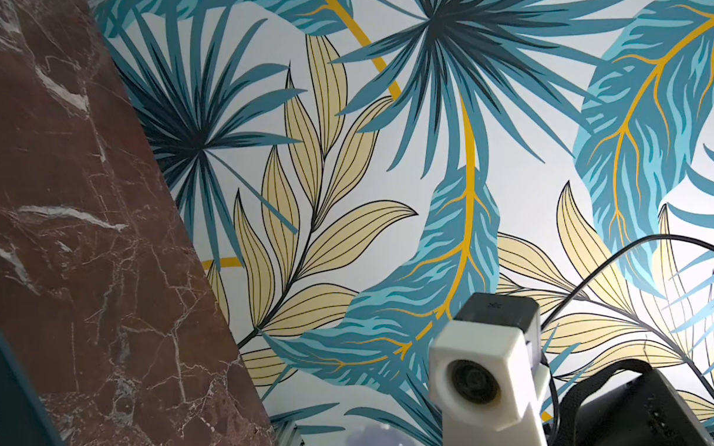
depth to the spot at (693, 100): 58.5 centimeters
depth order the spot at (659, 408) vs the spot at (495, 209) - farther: the spot at (495, 209)
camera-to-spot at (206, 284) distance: 60.3 centimeters
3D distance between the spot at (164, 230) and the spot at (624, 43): 70.9 centimeters
